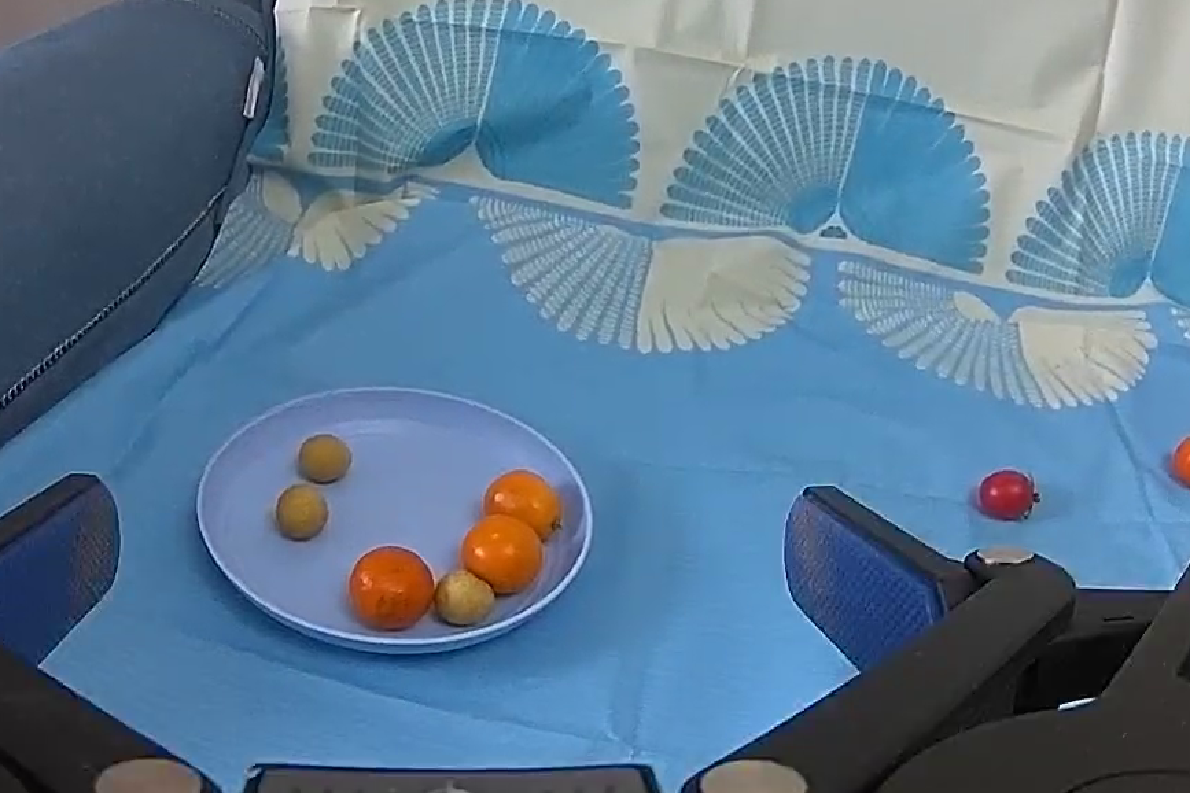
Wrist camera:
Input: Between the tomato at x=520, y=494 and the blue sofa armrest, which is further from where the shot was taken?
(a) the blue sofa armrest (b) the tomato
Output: a
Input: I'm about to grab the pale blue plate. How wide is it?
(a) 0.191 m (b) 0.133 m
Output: a
